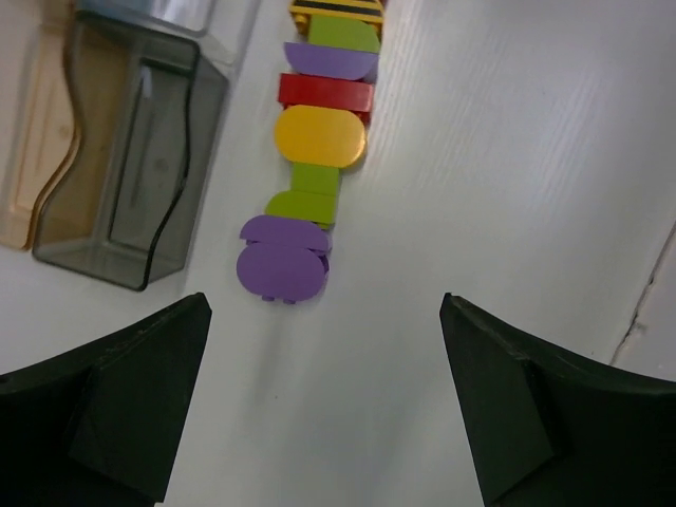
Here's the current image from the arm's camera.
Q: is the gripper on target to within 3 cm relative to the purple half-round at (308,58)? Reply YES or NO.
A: YES
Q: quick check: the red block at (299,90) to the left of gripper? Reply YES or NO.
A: YES
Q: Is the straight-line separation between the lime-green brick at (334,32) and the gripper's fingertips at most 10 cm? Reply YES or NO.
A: NO
